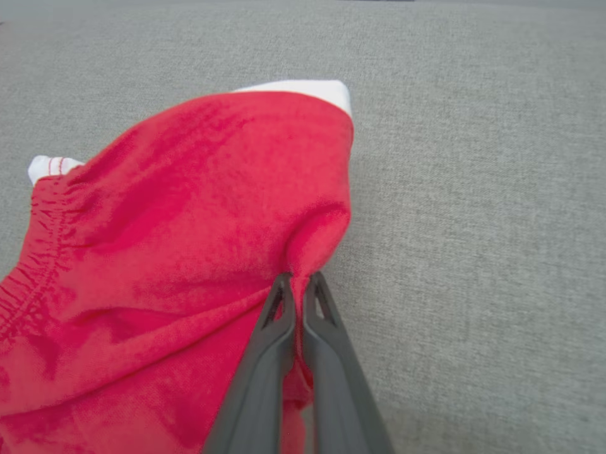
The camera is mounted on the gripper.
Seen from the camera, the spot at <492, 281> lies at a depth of 12.8 centimeters.
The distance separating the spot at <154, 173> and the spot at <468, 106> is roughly 16.1 centimeters.
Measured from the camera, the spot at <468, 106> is 17.4 centimeters away.
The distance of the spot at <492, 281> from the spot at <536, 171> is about 6.2 centimeters.
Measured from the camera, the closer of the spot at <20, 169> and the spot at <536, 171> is the spot at <536, 171>.
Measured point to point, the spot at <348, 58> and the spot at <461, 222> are 13.0 centimeters apart.
